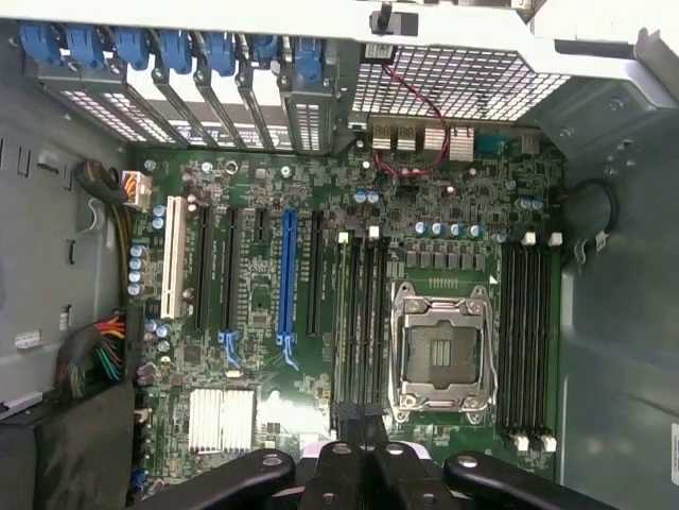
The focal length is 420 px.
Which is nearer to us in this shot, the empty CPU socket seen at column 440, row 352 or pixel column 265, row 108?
Pixel column 265, row 108 is nearer the lens.
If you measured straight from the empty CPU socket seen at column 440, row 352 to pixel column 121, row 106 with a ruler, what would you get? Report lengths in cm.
About 26.3 cm apart.
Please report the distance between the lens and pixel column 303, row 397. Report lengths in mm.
Roughly 307 mm.
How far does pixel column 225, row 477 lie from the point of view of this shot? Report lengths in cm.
I'd estimate 8.4 cm.
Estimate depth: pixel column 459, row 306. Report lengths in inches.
12.3 in.
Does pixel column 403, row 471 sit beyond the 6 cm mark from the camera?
yep
